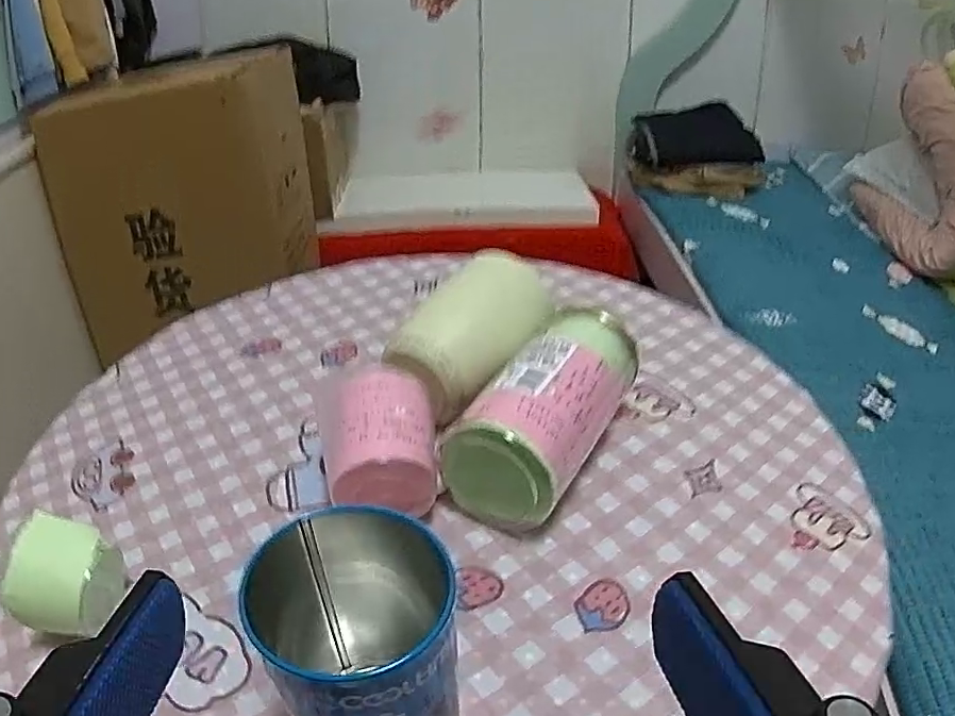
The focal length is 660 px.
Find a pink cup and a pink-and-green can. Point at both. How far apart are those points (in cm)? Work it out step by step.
Pink cup: at (382, 438), depth ≈ 32.8 cm
Pink-and-green can: at (537, 418), depth ≈ 31.6 cm
Offset across the image ≈ 7.6 cm
Depth offset = 32.8 - 31.6 = 1.2 cm
Total distance = sqrt(offset across the image^2 + depth offset^2) = sqrt(7.6^2 + 1.2^2) = 7.7 cm
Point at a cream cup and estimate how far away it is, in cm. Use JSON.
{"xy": [468, 323], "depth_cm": 39.0}
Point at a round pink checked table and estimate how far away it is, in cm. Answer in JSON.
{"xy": [713, 563], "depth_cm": 31.2}
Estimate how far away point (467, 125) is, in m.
1.639
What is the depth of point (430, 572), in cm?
19.4
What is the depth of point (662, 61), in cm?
146.3
